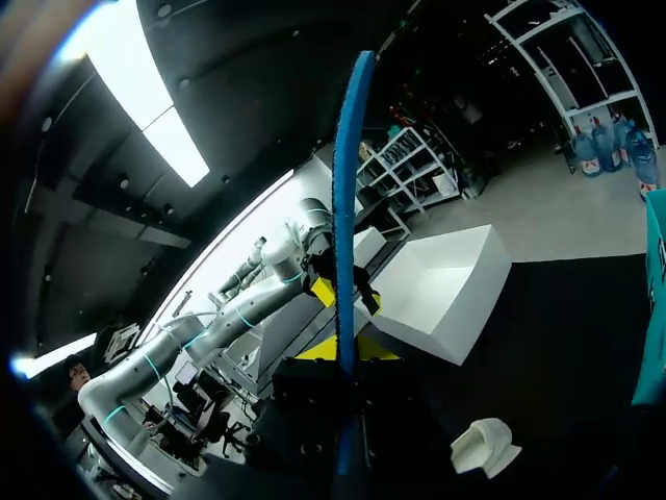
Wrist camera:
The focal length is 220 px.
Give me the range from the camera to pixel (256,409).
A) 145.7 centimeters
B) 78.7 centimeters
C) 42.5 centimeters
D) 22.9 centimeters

A

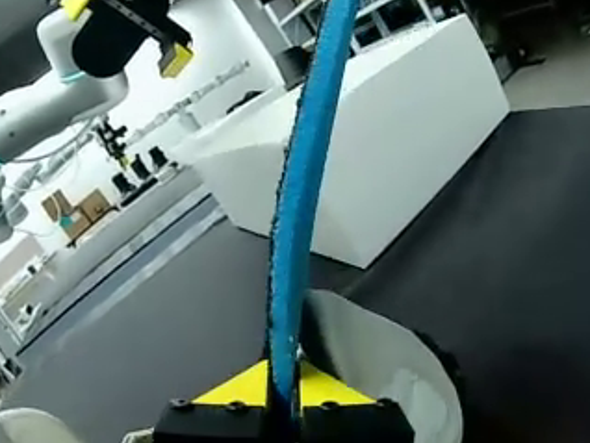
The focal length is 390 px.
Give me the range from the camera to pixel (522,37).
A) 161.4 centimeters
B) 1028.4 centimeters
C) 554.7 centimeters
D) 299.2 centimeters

D

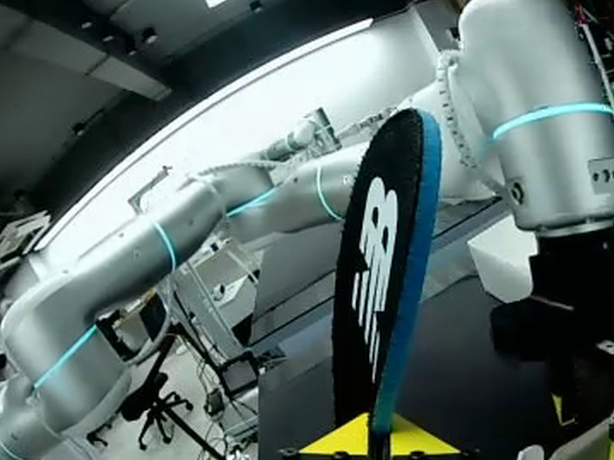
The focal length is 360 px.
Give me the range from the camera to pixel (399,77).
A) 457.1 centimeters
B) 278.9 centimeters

A

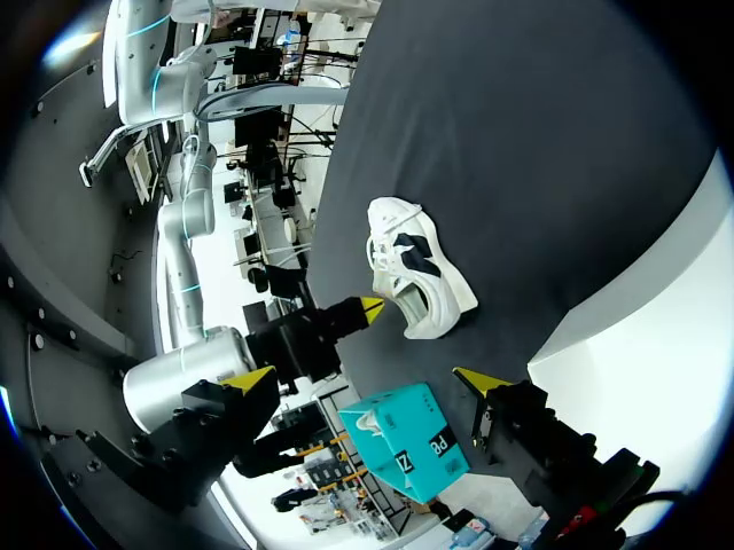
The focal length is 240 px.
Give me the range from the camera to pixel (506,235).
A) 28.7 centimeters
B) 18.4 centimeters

A

